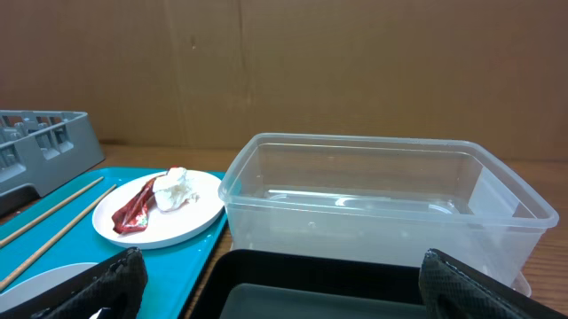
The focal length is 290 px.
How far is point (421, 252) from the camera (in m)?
0.284
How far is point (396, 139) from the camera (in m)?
0.419
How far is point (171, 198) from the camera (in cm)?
42.1
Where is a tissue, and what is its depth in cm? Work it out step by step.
Location: (176, 188)
Edges: (154, 195), (191, 183)
Apparent size = √((191 - 154)² + (195 - 183)²) = 39 px
Actual size ≈ 5.8 cm
Distance = focal length · actual size / apparent size = 290 · 5.8 / 39 = 43.1 cm
